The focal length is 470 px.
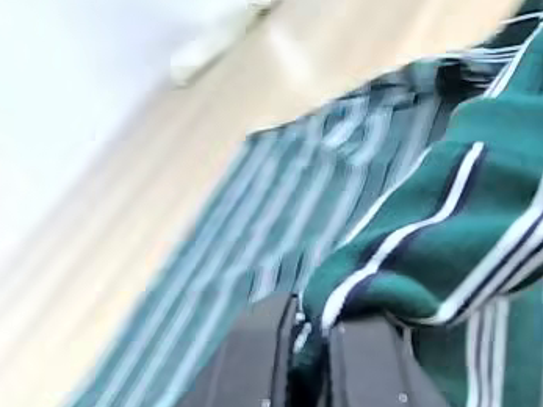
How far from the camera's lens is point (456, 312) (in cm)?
8.4

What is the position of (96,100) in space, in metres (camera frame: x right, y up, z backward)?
(-0.290, 0.168, -0.830)

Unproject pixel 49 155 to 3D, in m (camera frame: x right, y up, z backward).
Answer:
(-0.350, 0.073, -0.784)

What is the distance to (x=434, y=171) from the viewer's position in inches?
3.78

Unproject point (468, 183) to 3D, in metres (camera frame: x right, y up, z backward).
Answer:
(0.039, 0.004, -0.092)

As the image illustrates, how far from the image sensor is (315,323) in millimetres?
79

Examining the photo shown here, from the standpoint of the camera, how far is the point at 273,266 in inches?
10.56

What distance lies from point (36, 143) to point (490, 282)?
807mm

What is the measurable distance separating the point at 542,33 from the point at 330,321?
104mm

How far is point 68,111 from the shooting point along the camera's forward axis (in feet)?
2.644

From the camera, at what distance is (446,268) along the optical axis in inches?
3.35

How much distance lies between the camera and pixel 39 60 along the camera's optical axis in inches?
30.88

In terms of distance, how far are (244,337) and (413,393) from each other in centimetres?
2.7

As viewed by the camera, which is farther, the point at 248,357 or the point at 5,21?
the point at 5,21

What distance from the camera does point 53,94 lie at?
2.613 feet

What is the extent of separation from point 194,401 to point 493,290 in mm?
59

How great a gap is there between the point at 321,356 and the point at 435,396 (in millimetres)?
19

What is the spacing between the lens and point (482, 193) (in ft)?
0.300

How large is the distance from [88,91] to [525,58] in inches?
31.59
